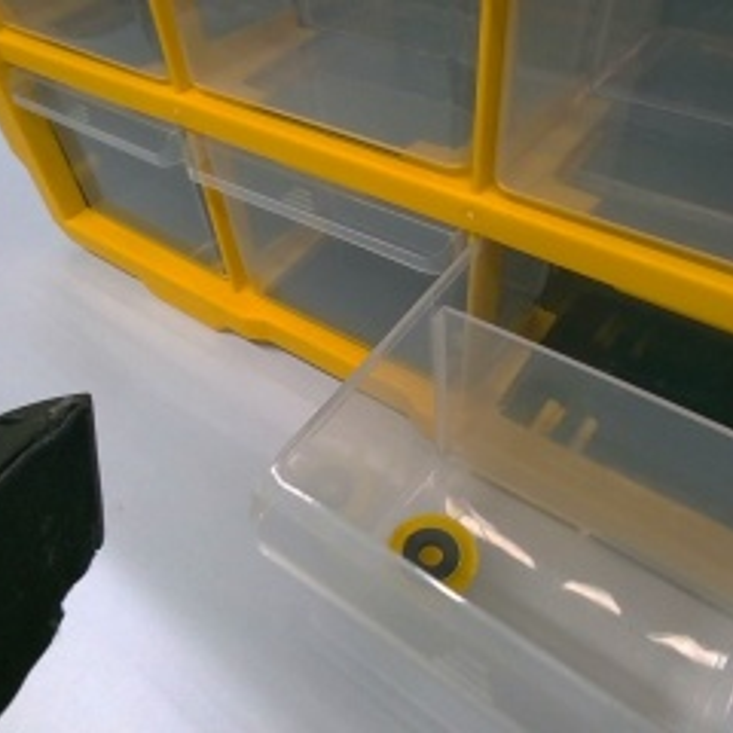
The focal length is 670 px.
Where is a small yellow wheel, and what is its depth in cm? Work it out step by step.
Pixel: (432, 542)
Endpoints: (407, 523), (475, 569)
Size in the image = sqrt((475 - 407)**2 + (569 - 523)**2) = 82 px
Physical size ~ 2.6 cm
Depth = focal length * physical size / size in the image = 670 * 2.6 / 82 = 21.2 cm
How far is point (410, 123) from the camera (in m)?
0.188
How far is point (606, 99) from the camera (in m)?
0.152
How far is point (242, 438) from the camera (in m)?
0.283
